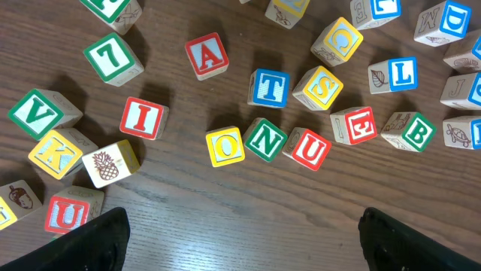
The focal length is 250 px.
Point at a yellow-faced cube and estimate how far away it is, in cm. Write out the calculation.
Location: (224, 138)
Opposite edges: (221, 128), (230, 163)
Apparent span = sqrt((230 - 221)^2 + (163 - 128)^2) = 36 px
Physical span: about 3.1 cm
Depth = focal length * physical span / apparent span = 250 * 3.1 / 36 = 21.5 cm
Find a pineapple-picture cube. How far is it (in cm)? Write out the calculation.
Location: (110, 162)
Opposite edges: (104, 147), (118, 180)
Apparent span = sqrt((118 - 104)^2 + (180 - 147)^2) = 36 px
Physical span: about 3.0 cm
Depth = focal length * physical span / apparent span = 250 * 3.0 / 36 = 20.8 cm
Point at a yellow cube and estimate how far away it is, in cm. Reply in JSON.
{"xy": [316, 91], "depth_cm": 22.0}
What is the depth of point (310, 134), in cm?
22.2
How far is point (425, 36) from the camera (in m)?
0.25
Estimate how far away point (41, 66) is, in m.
0.21
